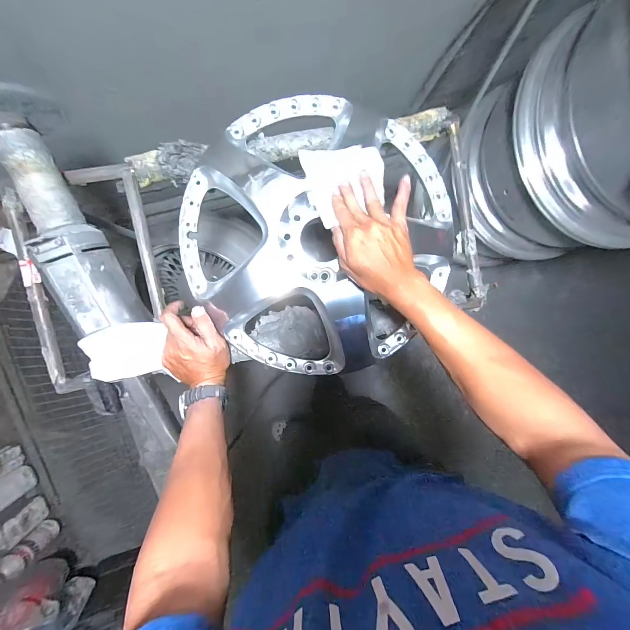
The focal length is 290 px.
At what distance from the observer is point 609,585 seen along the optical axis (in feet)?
0.562

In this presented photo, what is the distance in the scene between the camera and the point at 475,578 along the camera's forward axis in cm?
19.8

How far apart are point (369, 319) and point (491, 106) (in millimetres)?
618

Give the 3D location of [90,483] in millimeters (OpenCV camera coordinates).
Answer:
(-902, 679, 1183)

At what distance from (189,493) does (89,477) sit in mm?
1253

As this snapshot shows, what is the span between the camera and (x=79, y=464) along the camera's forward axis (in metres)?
1.160

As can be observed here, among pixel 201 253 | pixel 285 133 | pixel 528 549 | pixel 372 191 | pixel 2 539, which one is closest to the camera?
pixel 528 549

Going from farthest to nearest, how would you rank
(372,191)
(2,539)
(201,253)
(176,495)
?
(2,539) → (201,253) → (372,191) → (176,495)

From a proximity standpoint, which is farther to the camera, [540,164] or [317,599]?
[540,164]

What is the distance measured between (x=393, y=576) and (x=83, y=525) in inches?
58.01

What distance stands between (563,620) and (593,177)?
0.625 meters

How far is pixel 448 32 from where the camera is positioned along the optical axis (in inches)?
23.27

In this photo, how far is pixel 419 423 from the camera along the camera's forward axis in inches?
45.48

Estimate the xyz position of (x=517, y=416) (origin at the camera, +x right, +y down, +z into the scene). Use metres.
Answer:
(0.209, 0.105, 0.304)

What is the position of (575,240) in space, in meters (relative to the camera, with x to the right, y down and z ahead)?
(0.541, -0.156, 0.613)

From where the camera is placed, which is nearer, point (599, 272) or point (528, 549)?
point (528, 549)

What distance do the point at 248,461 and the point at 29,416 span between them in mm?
818

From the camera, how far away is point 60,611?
86.8 cm

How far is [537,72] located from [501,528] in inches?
29.25

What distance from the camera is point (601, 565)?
18.2cm

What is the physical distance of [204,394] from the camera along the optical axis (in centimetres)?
42.0

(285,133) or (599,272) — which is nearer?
(285,133)

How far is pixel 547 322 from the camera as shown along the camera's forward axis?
49.95 inches
